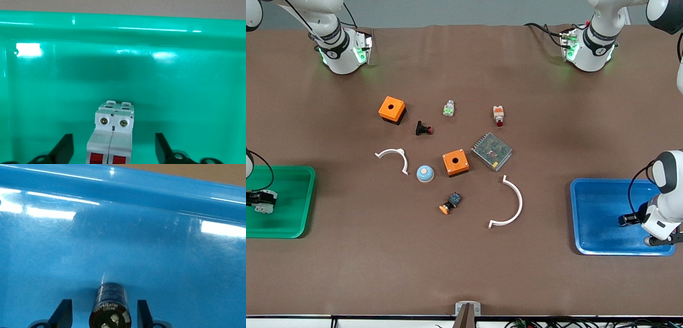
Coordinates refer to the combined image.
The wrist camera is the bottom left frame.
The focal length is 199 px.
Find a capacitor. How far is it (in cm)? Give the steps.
Pixel: (111, 311)
Opposite edges: (93, 307), (131, 318)
Span in the image = sqrt((131 - 93)^2 + (318 - 307)^2) = 40 px
True span: about 2.8 cm
Distance = focal length * true span / span in the image = 199 * 2.8 / 40 = 13.9 cm
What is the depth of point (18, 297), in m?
0.18
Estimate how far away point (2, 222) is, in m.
0.18
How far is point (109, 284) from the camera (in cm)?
18.0
